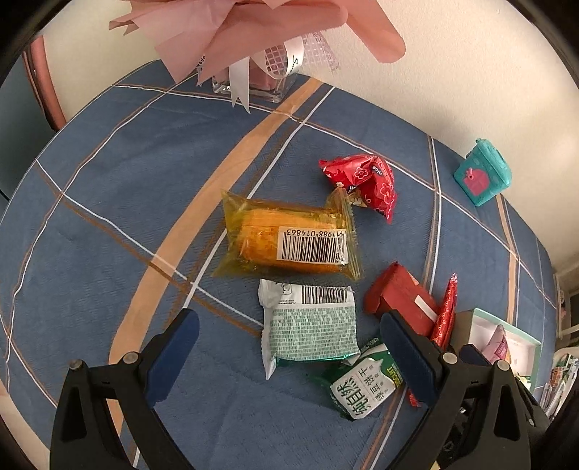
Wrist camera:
Q1. Which is further off, the spot at (375, 122) or the spot at (423, 236)?
A1. The spot at (375, 122)

Q2. Range to the spot at (355, 407)?
A2. Approx. 12.1 cm

Q3. Give me the depth of the spot at (203, 118).
A3. Approx. 22.9 cm

Q4. what depth is the spot at (182, 135) at
A4. Approx. 21.3 cm

Q5. Tell me the distance between the spot at (430, 206) and the spot at (182, 135).
A5. Approx. 30.9 cm

Q6. How far does the spot at (311, 146) lie from the point of view of this shot?
A6. Approx. 23.0 cm

Q7. Give an estimate of the distance between the spot at (375, 122) and the spot at (423, 236).
A7. Approx. 19.6 cm

Q8. Work out how far the spot at (430, 206) is from the camera's viewpoint.
A8. Approx. 23.0 cm

